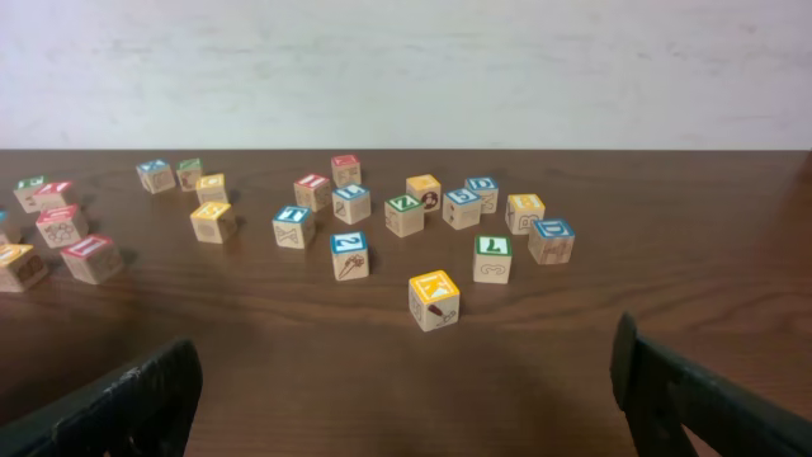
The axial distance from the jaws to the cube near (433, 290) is 7.5 inches.
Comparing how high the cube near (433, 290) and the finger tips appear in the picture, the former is higher.
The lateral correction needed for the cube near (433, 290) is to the right.
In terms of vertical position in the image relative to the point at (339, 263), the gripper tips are further down.
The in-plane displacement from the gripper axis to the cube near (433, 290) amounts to 0.9 inches to the right and 4.0 inches down.
